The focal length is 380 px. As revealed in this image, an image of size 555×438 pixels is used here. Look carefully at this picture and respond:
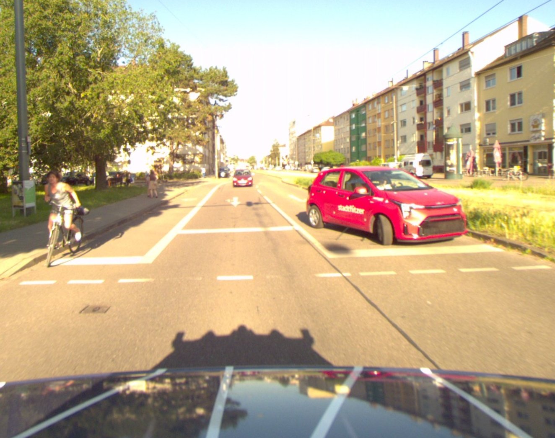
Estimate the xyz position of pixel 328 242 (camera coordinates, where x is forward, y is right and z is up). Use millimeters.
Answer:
(8379, 1000, -466)

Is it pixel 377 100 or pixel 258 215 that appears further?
pixel 377 100

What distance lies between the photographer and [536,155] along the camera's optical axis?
138 ft

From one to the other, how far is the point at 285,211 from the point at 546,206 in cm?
801

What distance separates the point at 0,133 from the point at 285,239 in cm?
2058

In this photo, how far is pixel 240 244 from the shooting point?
867 centimetres

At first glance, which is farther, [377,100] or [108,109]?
[377,100]

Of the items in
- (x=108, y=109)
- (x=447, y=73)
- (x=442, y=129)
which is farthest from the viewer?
(x=442, y=129)

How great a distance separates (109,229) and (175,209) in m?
5.62

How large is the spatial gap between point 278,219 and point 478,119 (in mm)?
45498

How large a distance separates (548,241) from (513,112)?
43749 millimetres

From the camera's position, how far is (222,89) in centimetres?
4988

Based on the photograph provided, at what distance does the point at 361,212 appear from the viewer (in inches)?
317

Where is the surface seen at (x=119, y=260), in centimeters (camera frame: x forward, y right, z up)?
(709, -307, -80)

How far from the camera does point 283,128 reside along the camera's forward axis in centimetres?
5364

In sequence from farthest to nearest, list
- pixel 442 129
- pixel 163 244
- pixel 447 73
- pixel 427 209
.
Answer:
pixel 442 129 > pixel 447 73 > pixel 163 244 > pixel 427 209

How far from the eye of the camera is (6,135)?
66.2 feet

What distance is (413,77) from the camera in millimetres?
64325

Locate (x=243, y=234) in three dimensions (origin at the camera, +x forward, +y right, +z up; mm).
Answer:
(9613, -931, -359)

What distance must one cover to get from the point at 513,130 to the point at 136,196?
41.8m

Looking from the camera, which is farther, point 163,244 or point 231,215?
point 231,215

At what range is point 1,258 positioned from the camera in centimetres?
668

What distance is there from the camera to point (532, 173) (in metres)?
42.2
